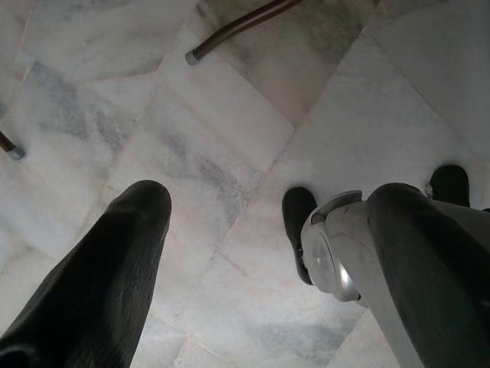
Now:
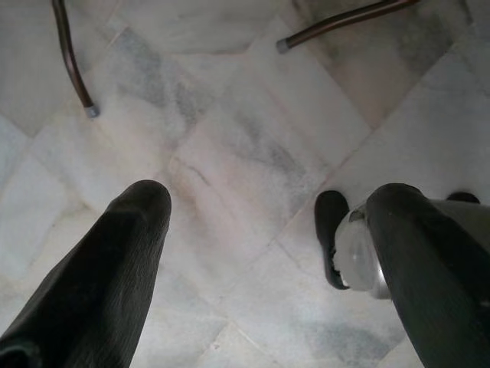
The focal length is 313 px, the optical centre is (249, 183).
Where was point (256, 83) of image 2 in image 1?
[174, 99]
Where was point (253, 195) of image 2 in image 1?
[190, 212]
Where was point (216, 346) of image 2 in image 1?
[179, 362]
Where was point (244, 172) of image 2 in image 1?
[177, 190]
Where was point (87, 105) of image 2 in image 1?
[9, 149]
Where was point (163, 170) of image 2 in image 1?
[98, 201]
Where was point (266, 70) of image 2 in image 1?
[181, 84]
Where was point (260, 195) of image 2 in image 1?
[196, 211]
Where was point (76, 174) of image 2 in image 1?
[15, 217]
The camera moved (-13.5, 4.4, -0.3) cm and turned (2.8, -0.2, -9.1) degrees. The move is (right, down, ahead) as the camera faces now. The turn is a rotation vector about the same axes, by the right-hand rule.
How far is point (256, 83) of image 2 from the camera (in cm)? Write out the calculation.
Same point in image 1: (174, 99)
Lens distortion: small
Corrected for the turn = (174, 99) rotated by (-2.8, 0.2, 9.1) degrees = (189, 105)
Parallax in x = 189 - 256 = -67 px
Pixels from centre = 189 - 249 = -60 px
Depth = (focal length · move right - pixels from centre · move ahead) / parallax = (313 · (-13.5) - (-60) · (-0.3)) / (-67) = (-4225.5 - 18) / (-67) = -4243.5 / (-67) = 63.3 cm
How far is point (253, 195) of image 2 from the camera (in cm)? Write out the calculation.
Same point in image 1: (190, 212)
Lens distortion: small
Corrected for the turn = (190, 212) rotated by (-2.8, 0.2, 9.1) degrees = (186, 218)
Parallax in x = 186 - 253 = -67 px
Pixels from centre = 186 - 249 = -63 px
Depth = (focal length · move right - pixels from centre · move ahead) / parallax = (313 · (-13.5) - (-63) · (-0.3)) / (-67) = (-4225.5 - 18.9) / (-67) = -4244.4 / (-67) = 63.3 cm
